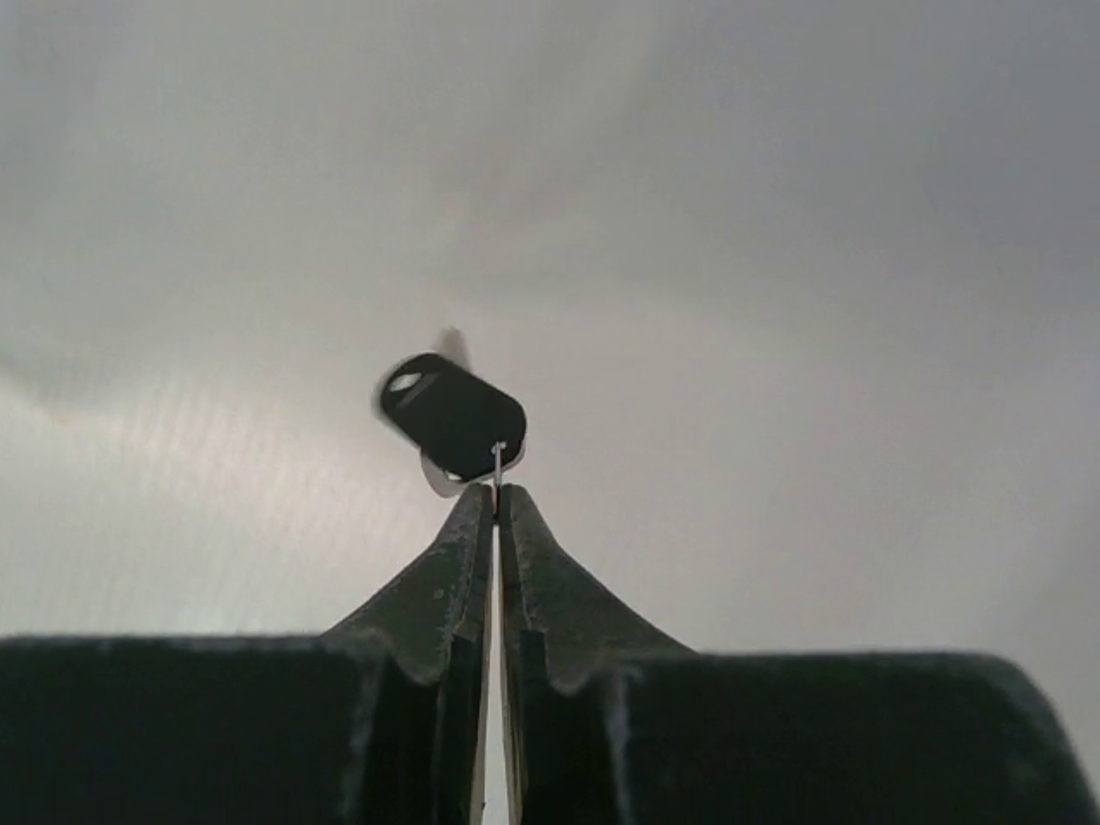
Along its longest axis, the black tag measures 5 centimetres.
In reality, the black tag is 3 centimetres wide.
